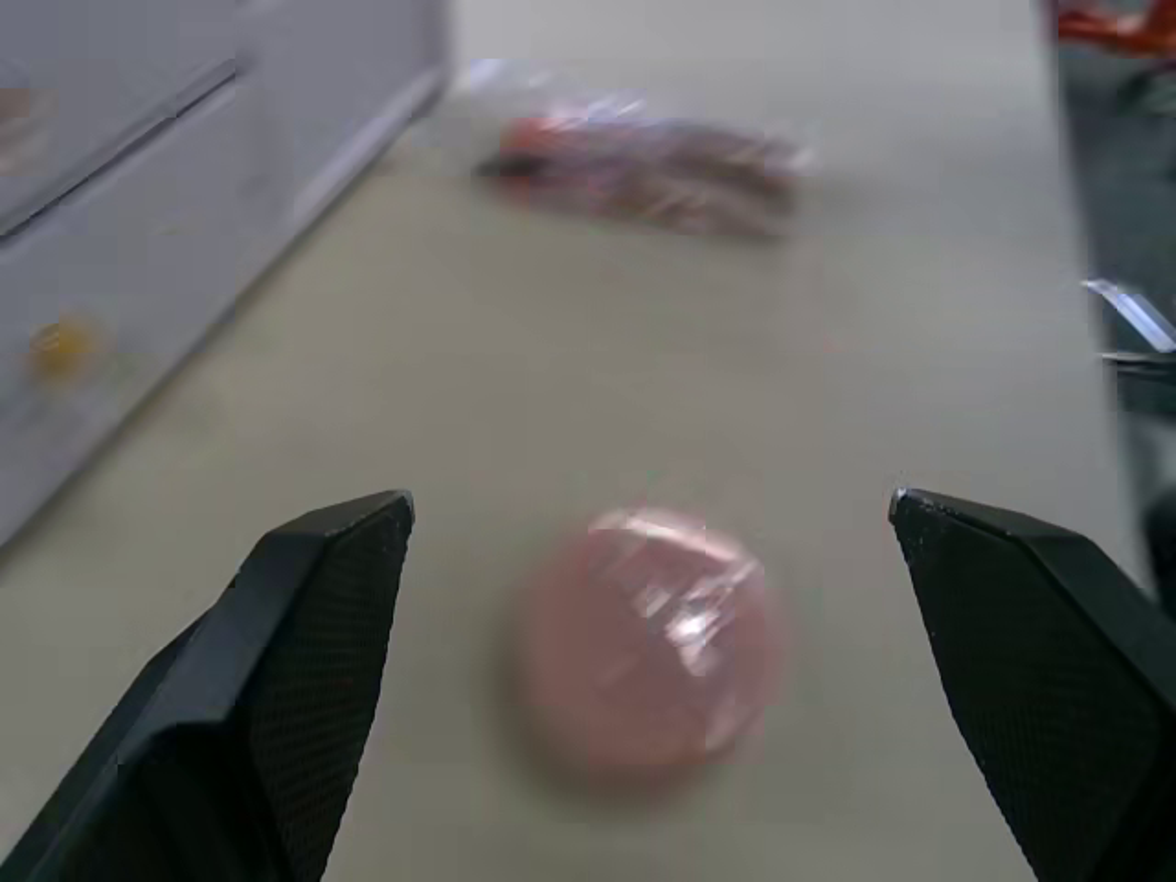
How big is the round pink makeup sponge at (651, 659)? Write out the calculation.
True size ≈ 6.0 cm
Edges: (651, 509), (651, 776)
Size in pixels = 776 - 509 = 267 px
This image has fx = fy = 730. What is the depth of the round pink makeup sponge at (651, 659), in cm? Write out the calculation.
Distance = focal length · true size / size in pixels = 730 · 6.0 / 267 = 16.4 cm
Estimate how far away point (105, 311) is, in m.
0.15
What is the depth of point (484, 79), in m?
0.29
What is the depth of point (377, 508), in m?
0.09
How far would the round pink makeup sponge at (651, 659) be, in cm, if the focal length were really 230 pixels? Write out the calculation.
Distance = focal length · true size / size in pixels = 230 · 6.0 / 267 = 5.2 cm
